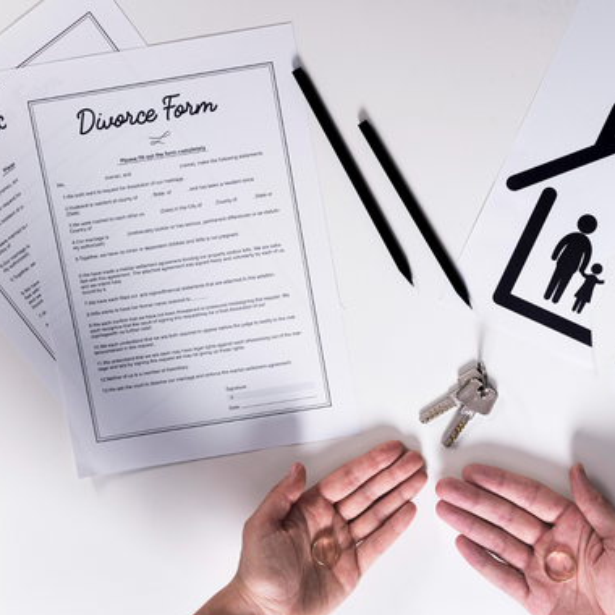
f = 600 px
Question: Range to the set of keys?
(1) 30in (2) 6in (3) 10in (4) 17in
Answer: 4

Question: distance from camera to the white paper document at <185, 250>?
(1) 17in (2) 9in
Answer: 1

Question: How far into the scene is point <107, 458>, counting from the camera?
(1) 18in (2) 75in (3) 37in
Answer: 1

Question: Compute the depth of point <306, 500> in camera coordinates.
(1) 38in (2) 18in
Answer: 2

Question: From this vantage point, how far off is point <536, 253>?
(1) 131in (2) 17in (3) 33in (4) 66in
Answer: 2

